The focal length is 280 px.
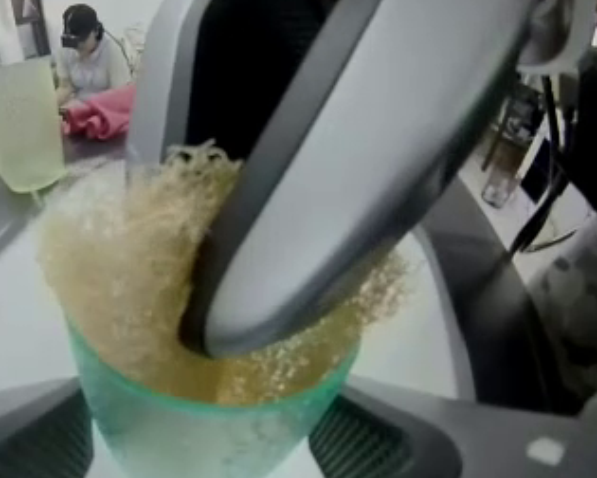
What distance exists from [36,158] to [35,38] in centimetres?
464.4

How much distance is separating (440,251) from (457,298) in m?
0.041

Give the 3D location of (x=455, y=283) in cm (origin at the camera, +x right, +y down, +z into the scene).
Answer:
(10.3, 2.8, 18.8)

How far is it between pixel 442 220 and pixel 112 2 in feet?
18.886

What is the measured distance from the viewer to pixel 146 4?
3367mm

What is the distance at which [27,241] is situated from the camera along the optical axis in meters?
0.137

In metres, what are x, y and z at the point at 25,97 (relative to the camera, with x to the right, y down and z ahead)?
(-0.179, -0.104, 0.124)

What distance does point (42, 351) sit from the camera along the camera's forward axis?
0.096 metres

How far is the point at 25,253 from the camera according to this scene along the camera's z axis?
0.131m

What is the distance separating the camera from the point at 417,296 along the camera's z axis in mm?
173

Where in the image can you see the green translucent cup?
[209, 423]

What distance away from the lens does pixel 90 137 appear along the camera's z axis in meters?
0.242

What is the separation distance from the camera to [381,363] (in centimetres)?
13.7

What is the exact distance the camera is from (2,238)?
126mm
